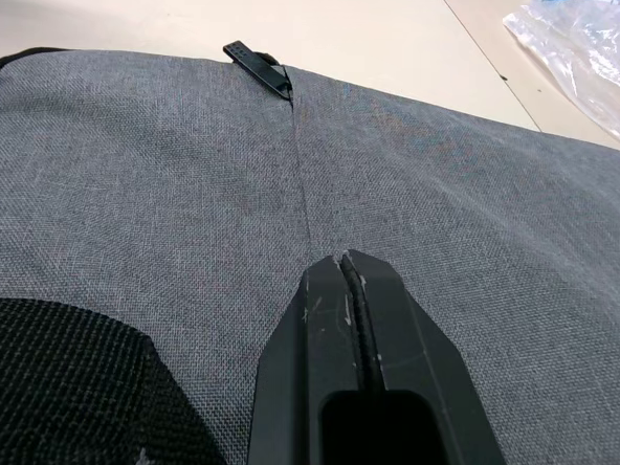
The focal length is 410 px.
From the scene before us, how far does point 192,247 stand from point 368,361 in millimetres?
57

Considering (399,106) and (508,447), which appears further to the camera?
(399,106)

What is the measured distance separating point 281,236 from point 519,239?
6.8 centimetres

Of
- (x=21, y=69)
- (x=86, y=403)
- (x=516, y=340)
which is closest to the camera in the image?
(x=86, y=403)

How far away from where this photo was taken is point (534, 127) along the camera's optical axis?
10.24 inches

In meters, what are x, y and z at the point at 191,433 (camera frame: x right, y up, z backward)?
(-0.021, -0.036, -0.072)

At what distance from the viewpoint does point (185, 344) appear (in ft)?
0.28

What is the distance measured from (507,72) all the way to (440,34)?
56 mm

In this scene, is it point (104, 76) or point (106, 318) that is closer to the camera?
point (106, 318)

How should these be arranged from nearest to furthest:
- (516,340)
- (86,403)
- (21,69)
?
(86,403) → (516,340) → (21,69)

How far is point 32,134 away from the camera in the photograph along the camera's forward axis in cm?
11.5

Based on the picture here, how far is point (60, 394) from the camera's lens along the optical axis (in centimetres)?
6.5

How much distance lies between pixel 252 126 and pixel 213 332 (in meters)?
0.07

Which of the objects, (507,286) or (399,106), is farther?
(399,106)

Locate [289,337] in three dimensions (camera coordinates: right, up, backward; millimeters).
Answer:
(-3, -17, -67)

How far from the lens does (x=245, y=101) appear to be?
0.467ft

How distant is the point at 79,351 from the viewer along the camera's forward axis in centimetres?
7.4

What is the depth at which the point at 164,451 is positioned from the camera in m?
0.07

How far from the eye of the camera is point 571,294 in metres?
0.10

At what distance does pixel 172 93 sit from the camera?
0.14 meters

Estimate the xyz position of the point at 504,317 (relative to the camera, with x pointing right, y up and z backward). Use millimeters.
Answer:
(46, -20, -98)

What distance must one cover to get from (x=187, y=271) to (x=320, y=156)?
0.187 feet

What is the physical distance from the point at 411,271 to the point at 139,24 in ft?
0.60
